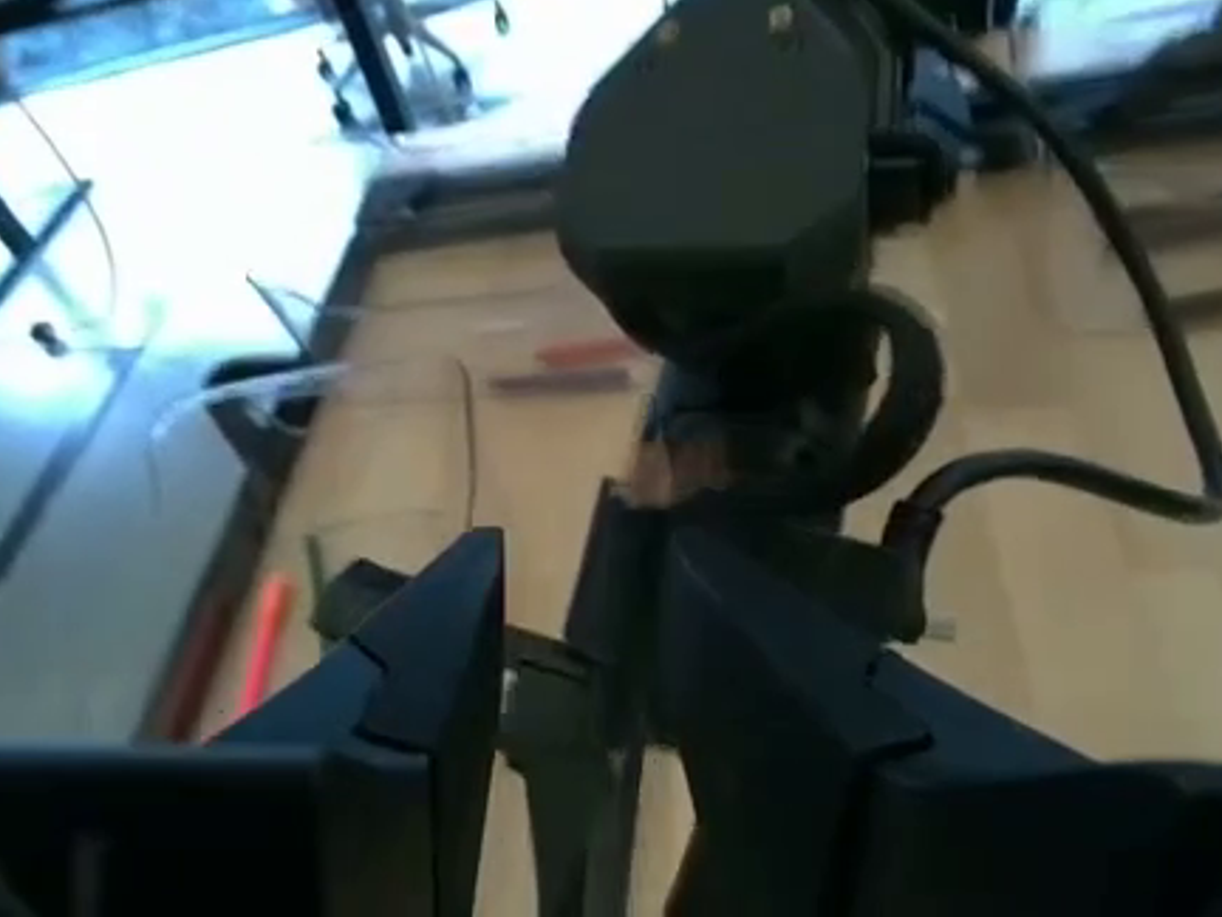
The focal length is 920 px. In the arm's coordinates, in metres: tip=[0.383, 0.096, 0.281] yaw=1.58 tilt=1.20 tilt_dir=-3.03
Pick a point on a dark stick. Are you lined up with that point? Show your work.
Dark stick: at (595, 641)
Where the gripper would land if lowered vertically: below the picture
Offset right in the picture ≈ -0.014 m
Offset up in the picture ≈ 0.053 m
Picture right, in the arm's axes = (cos(yaw), sin(yaw)) = (cos(1.58), sin(1.58)) = (-0.009, 1.000)
Picture up, in the arm's axes = (-sin(yaw), cos(yaw)) = (-1.000, -0.009)
Move = offset right × picture right + offset up × picture up = -0.014 × (-0.009, 1.000) + 0.053 × (-1.000, -0.009) = (-0.053, -0.014) m
Goal = tip + move = (0.383, 0.096) + (-0.053, -0.014) = (0.330, 0.082) m
Length of the move = √((-0.053)² + (-0.014)²) = 0.055 m
Lined up (within 0.02 m)? 0.055 ≥ 0.02, so no
